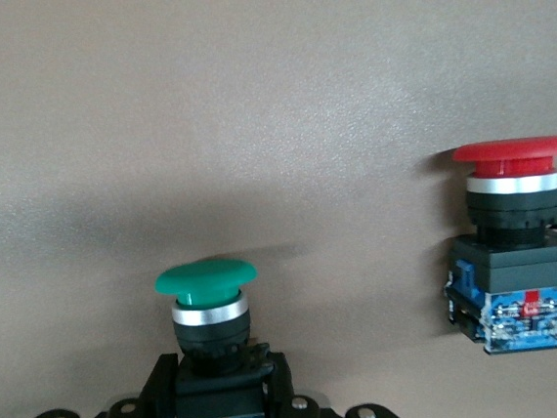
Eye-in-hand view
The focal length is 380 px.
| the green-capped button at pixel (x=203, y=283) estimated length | 3.6 centimeters |
